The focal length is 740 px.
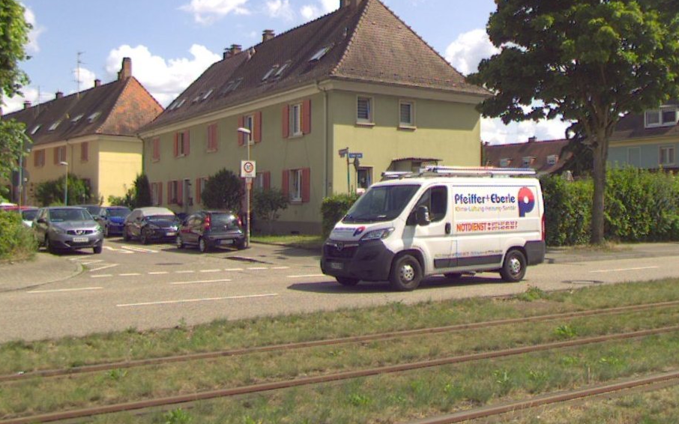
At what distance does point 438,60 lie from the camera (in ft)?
111

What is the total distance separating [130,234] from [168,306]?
24.5 metres

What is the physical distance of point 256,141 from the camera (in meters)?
35.4

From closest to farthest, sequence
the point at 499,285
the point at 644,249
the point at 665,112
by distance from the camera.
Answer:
the point at 499,285 → the point at 644,249 → the point at 665,112

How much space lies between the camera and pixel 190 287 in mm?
14749

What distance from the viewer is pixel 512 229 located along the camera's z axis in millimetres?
15841

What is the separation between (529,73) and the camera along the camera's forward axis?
27.6m

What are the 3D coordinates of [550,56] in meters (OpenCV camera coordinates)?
(7.95, -5.65, 27.80)

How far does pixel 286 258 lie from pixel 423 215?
793 cm

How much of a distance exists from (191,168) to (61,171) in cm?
2301

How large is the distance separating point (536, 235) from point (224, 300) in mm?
7418

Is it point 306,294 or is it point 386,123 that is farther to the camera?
point 386,123

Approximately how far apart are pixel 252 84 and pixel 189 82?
15876 millimetres

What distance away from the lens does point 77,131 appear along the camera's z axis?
56.7 m

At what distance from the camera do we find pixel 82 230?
24.4 metres

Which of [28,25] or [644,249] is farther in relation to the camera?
[644,249]

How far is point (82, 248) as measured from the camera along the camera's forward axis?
2656 cm

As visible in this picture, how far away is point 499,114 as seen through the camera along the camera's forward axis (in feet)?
87.1

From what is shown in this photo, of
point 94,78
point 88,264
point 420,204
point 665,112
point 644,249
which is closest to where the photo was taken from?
point 420,204

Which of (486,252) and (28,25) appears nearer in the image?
(486,252)

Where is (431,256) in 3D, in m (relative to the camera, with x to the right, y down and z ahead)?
(1.78, 0.83, 14.39)

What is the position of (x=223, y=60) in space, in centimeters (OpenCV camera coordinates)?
(-738, -926, 4647)

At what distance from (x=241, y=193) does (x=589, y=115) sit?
17.5m
